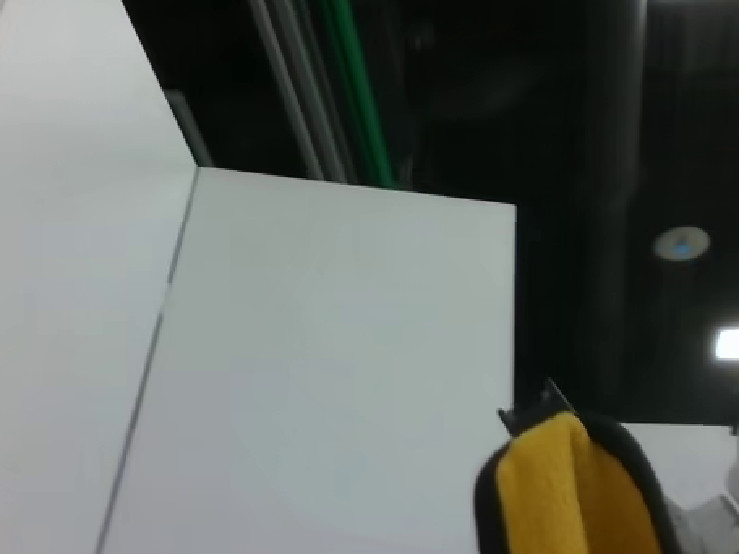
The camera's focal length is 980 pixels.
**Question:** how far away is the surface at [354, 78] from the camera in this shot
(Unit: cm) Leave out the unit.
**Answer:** 278.1

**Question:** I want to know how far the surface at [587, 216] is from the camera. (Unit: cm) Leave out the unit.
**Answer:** 368.5

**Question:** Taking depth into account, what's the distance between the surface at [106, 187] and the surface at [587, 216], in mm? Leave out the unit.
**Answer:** 2917

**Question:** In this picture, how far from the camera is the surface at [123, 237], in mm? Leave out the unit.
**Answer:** 1003

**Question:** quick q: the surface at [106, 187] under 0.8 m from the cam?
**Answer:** No

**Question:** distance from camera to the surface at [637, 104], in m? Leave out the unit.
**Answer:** 3.055

